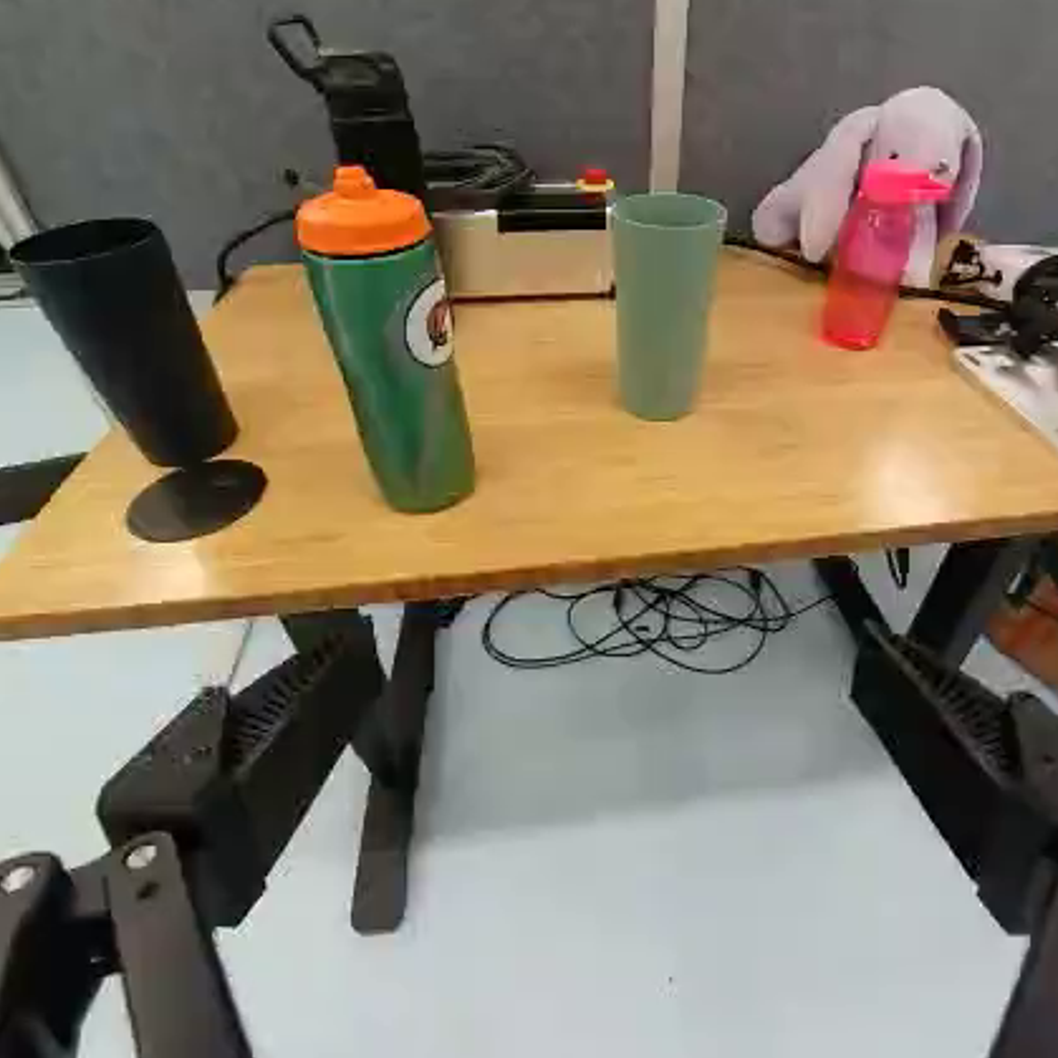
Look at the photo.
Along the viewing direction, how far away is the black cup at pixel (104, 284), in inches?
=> Depth: 15.2 in.
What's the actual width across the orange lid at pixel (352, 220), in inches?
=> Looks like 2.5 in.
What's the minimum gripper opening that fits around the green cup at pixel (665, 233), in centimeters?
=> I'd say 7.2 cm.
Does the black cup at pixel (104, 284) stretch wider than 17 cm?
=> no
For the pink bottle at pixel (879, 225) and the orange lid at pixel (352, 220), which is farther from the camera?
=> My answer is the pink bottle.
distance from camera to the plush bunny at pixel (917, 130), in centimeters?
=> It's about 64.7 cm away.
